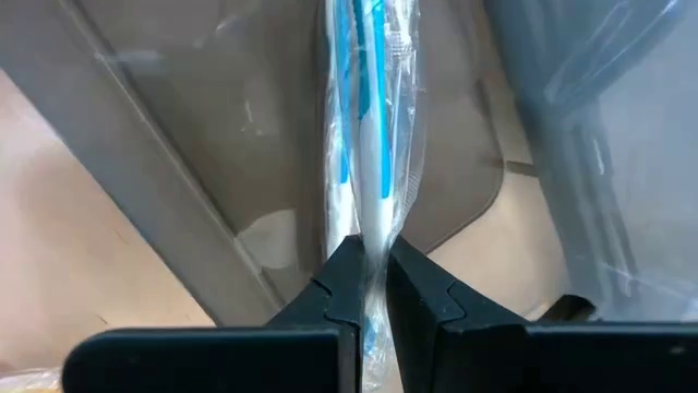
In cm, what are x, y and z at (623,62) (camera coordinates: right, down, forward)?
(9.9, -4.7, 12.6)

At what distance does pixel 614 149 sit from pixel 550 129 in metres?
0.024

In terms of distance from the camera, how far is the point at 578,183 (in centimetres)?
15.5

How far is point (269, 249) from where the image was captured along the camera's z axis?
0.134 metres

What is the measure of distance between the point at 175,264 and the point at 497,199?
0.140 m

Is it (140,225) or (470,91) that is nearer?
(140,225)

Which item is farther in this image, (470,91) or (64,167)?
(470,91)

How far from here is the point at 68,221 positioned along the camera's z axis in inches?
4.24

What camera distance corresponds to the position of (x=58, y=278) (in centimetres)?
11.0

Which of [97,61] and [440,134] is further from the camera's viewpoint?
[440,134]

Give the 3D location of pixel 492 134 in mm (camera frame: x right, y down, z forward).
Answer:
(64, -26, 157)

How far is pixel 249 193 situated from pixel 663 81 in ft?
0.490

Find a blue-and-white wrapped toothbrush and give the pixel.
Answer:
[365,109]

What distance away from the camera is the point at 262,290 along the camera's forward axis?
0.451 feet

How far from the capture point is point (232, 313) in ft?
0.444

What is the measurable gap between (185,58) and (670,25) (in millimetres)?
157

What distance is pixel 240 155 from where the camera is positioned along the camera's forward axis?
12.1 cm

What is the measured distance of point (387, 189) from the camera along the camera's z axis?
8.9 cm

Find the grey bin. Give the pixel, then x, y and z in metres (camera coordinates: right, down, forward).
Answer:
(458, 142), at (0.048, -0.022, 0.152)
